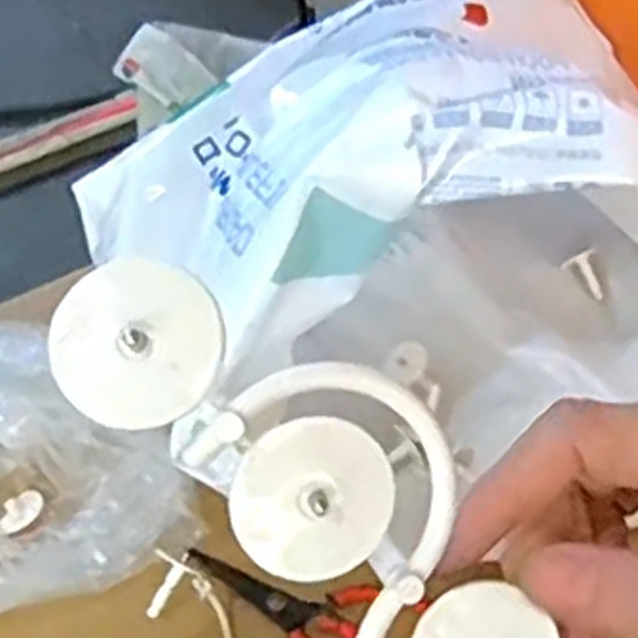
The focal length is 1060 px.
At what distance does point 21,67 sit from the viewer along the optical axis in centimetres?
195.6

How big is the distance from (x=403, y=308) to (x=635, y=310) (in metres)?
0.166

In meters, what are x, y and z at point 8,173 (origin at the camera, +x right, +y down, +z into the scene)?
(-0.507, -0.240, 1.824)

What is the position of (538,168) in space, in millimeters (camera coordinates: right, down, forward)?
(113, -78, 539)

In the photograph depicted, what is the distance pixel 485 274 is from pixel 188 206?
21.5 centimetres

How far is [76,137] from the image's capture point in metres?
1.849

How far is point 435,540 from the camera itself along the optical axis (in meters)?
0.230

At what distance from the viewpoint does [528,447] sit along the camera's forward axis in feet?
0.747

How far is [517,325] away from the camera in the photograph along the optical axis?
0.717 metres

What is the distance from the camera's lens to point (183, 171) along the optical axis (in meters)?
0.739

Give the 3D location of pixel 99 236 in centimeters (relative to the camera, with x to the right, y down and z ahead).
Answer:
(-14.9, -5.7, 75.4)

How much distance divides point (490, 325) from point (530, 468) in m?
0.499

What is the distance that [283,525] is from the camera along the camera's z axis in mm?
226

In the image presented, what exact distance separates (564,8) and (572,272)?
189 millimetres

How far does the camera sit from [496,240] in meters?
0.770

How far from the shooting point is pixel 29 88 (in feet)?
6.311

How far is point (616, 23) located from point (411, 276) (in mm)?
228

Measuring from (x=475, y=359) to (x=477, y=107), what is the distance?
0.236 metres
